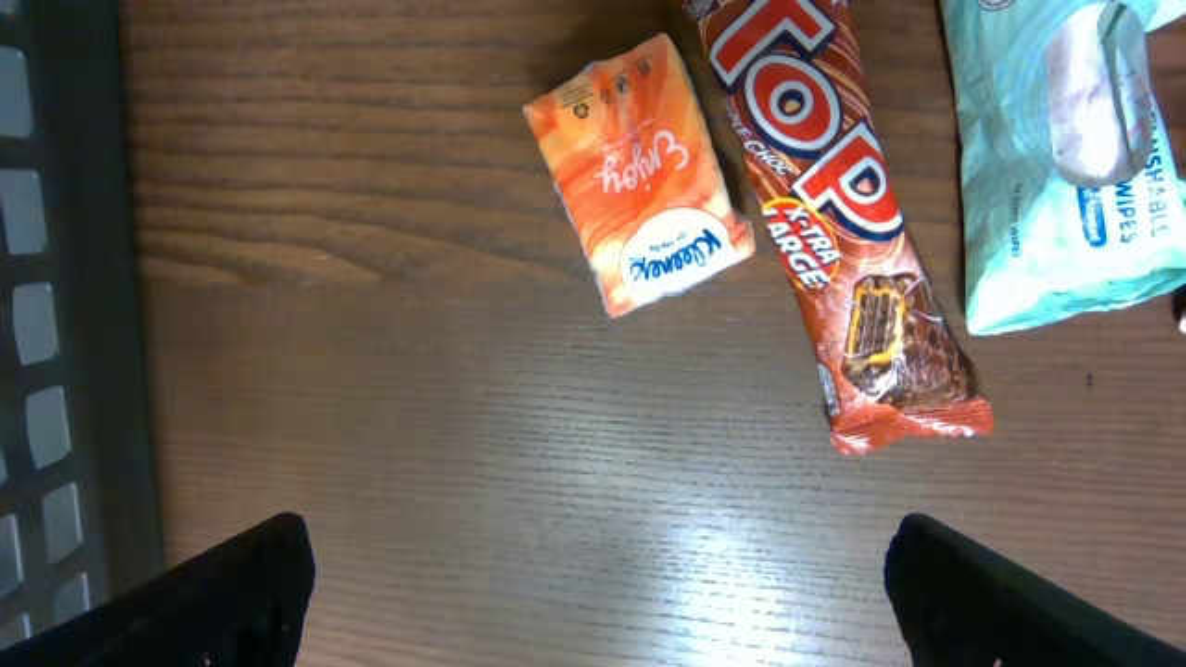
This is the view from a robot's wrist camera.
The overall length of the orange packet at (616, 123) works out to 7.5 cm.
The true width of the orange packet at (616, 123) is 4.8 cm.
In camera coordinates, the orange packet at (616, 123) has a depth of 18.3 cm.
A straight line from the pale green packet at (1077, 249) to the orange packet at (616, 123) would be 13.5 cm long.
